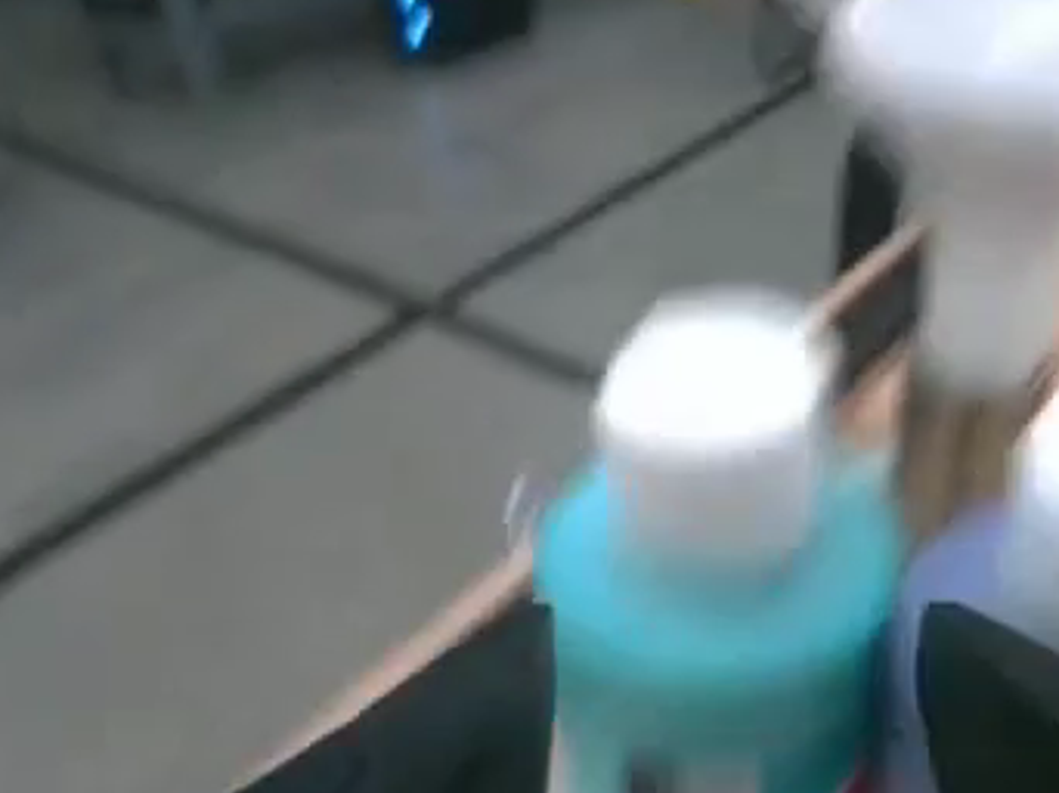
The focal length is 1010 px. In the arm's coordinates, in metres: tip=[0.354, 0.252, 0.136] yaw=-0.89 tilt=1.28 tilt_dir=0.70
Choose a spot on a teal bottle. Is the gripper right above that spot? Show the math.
Teal bottle: pixel (707, 645)
Spot straight below the gripper: (759, 756)
Offset right in the picture ≈ -0.006 m
Offset up in the picture ≈ 0.007 m
Picture right, in the arm's axes = (cos(yaw), sin(yaw)) = (cos(-0.89), sin(-0.89)) = (0.629, -0.777)
Picture up, in the arm's axes = (-sin(yaw), cos(yaw)) = (0.777, 0.629)
Move = offset right · picture right + offset up · picture up = -0.006 · (0.629, -0.777) + 0.007 · (0.777, 0.629) = (0.002, 0.009) m
Target = tip + move = (0.354, 0.252) + (0.002, 0.009) = (0.356, 0.261) m
Distance to move = √(0.002² + 0.009²) = 0.009 m
Lined up (within 0.02 m)? 0.009 < 0.02, so yes
